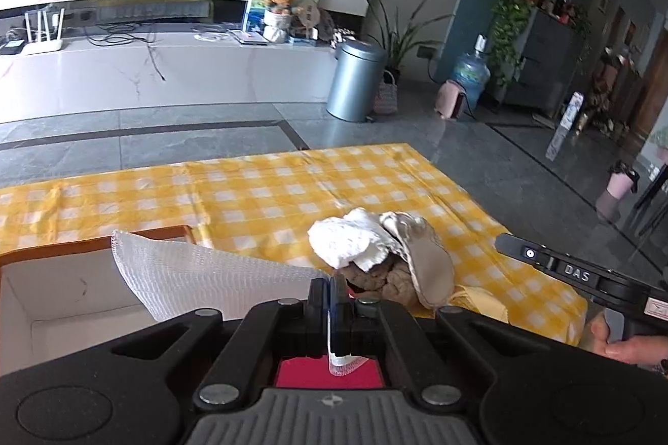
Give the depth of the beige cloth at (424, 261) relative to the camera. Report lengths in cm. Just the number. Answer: 47.1
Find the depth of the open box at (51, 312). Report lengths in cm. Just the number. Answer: 30.9
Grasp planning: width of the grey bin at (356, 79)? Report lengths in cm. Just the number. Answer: 22.7
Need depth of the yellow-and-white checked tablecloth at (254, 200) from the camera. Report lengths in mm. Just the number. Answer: 576
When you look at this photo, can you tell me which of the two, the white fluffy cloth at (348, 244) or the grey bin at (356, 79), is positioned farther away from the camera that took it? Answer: grey bin
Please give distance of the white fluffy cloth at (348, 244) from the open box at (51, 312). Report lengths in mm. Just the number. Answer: 355
